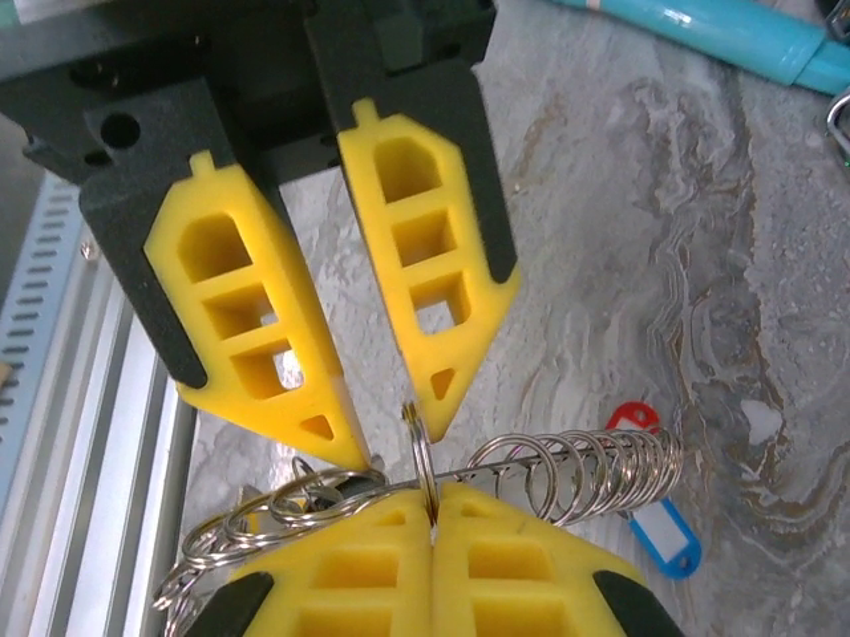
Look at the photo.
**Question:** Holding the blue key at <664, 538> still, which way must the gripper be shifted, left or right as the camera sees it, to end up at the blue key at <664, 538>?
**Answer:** right

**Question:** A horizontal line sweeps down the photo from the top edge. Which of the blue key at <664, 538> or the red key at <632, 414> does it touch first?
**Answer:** the red key

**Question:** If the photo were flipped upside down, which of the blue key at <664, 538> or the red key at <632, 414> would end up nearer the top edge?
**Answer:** the blue key

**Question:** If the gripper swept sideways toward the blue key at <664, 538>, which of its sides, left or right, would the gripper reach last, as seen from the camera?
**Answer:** right

